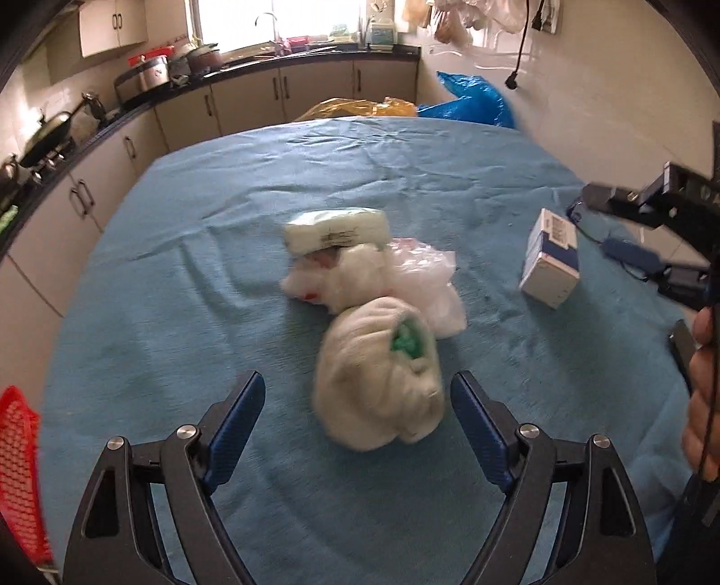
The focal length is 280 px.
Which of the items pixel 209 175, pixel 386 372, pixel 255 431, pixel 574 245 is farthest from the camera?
pixel 209 175

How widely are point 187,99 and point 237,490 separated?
65.35 inches

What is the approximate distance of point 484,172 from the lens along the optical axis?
285mm

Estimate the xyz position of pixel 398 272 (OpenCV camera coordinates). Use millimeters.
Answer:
(19, -13, 134)

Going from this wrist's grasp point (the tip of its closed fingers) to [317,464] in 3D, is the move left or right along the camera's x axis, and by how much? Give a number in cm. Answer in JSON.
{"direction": "left", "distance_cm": 1.9}

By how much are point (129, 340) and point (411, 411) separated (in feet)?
0.630

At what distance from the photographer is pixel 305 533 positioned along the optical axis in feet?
0.301

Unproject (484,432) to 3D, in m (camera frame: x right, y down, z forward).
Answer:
(0.040, 0.043, 0.074)

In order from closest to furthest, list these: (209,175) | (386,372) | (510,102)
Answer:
1. (386,372)
2. (209,175)
3. (510,102)

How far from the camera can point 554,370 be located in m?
0.140

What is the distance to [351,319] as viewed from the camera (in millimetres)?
112

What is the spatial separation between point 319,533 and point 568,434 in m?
0.148

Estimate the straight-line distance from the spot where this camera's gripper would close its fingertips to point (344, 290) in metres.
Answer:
0.040

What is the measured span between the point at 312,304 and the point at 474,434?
11.9 cm

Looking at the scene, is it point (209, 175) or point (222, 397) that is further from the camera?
point (209, 175)

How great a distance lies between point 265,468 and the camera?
0.363 feet

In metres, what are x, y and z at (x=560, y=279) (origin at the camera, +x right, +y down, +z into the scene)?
(0.138, -0.014, 0.152)

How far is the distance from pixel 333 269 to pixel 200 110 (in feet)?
5.143

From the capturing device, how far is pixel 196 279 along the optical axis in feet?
0.596

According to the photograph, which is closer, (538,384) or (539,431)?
(539,431)

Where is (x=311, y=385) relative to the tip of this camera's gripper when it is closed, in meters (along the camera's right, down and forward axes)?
(-0.024, 0.011, 0.008)

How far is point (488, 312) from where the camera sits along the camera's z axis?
6.55 inches

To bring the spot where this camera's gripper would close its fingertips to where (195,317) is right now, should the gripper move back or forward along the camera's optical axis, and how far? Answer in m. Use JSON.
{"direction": "forward", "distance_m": 0.031}

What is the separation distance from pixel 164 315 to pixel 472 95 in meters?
0.909

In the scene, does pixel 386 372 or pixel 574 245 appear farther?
pixel 574 245

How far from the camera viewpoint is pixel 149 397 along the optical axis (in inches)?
4.96

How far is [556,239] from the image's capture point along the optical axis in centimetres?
16.5
